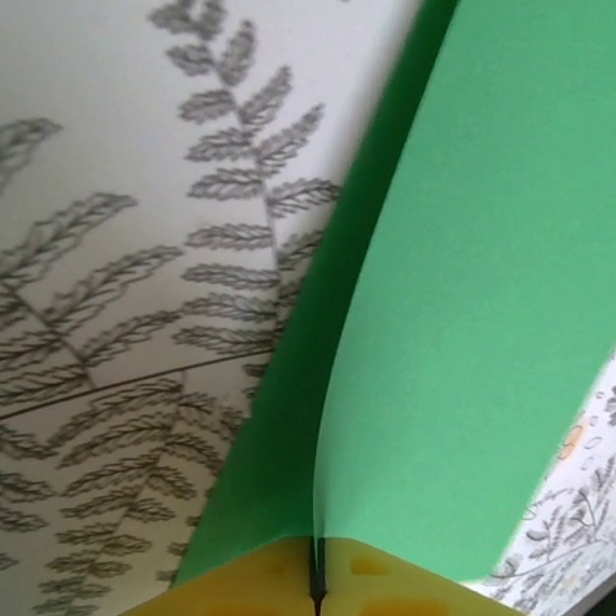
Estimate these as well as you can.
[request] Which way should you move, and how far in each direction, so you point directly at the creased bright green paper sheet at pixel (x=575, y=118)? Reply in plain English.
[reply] The horizontal and vertical correction to target the creased bright green paper sheet at pixel (x=575, y=118) is 4.3 centimeters right and 6.6 centimeters up.
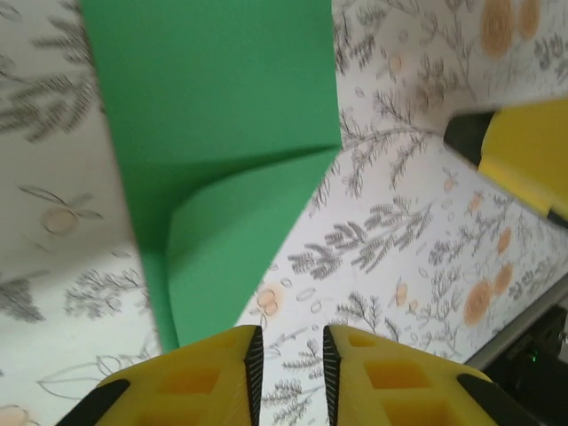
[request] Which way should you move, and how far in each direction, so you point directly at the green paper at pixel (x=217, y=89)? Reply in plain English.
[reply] The horizontal and vertical correction to target the green paper at pixel (x=217, y=89) is 2.7 centimeters left and 5.8 centimeters up.
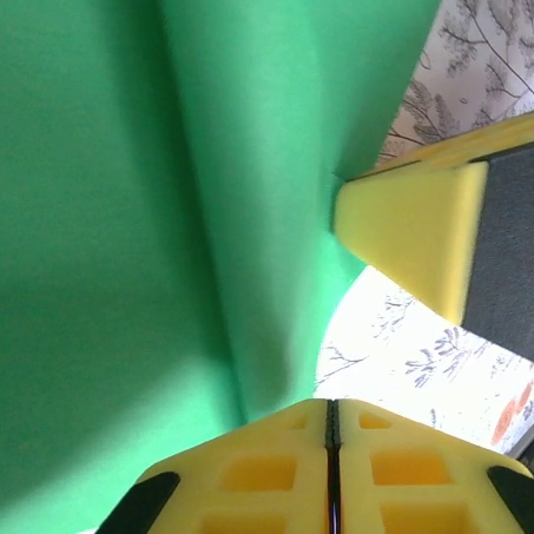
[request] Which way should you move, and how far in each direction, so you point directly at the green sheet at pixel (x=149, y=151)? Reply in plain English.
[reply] The horizontal and vertical correction to target the green sheet at pixel (x=149, y=151) is 3.2 centimeters left and 5.3 centimeters up.
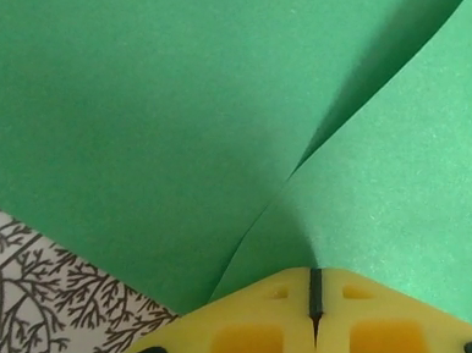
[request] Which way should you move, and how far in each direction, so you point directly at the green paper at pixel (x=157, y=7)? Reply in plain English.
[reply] The horizontal and vertical correction to target the green paper at pixel (x=157, y=7) is 2.5 centimeters left and 5.5 centimeters up.
